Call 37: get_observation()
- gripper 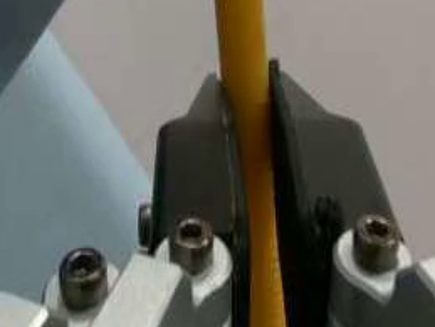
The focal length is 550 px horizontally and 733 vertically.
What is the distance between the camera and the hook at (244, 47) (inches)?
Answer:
4.9 in.
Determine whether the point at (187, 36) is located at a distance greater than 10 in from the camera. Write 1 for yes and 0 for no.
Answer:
1
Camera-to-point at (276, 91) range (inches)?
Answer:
4.9 in.
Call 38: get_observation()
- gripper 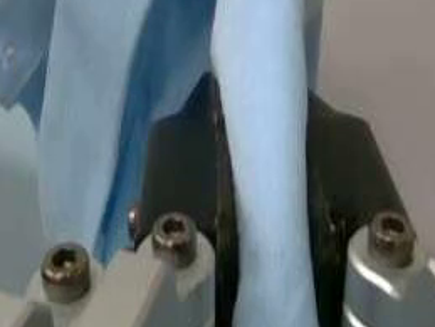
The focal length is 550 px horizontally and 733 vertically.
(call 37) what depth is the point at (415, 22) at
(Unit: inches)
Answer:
25.4 in.
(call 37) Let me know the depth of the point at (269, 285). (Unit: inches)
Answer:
5.0 in.
